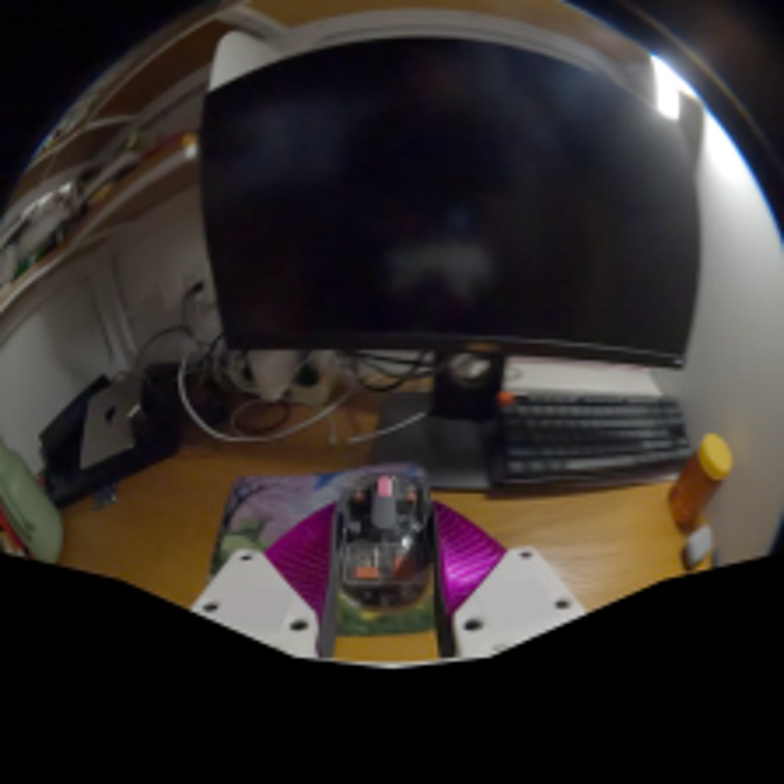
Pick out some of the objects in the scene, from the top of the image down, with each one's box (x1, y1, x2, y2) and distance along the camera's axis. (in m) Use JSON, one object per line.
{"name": "small white object", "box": [248, 350, 301, 402], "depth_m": 0.470}
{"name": "small white object", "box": [290, 350, 336, 406], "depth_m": 0.539}
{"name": "small white object", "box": [504, 357, 662, 396], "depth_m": 0.467}
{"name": "black keyboard", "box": [494, 396, 693, 486], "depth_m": 0.345}

